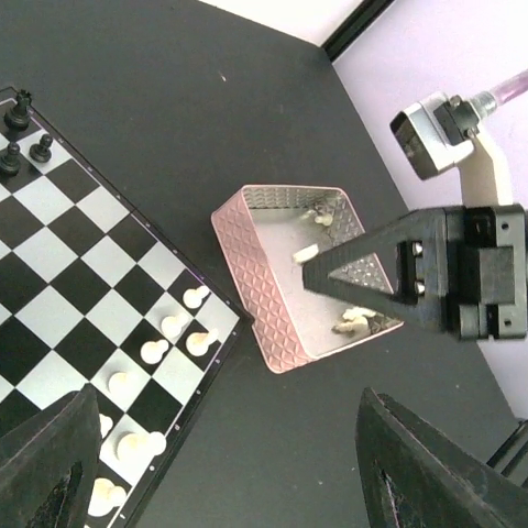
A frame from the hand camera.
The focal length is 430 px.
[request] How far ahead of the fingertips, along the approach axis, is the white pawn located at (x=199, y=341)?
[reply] About 19.4 centimetres.
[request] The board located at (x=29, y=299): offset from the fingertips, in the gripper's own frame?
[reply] Left 13.2 centimetres; down 6.8 centimetres; forward 16.8 centimetres.
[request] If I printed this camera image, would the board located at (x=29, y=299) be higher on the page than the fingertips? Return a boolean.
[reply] True.
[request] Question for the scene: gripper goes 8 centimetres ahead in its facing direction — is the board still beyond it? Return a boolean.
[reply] True
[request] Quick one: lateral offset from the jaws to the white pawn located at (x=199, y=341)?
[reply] Left 2.4 centimetres.
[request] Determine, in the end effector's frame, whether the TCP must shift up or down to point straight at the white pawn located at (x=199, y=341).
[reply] Down.
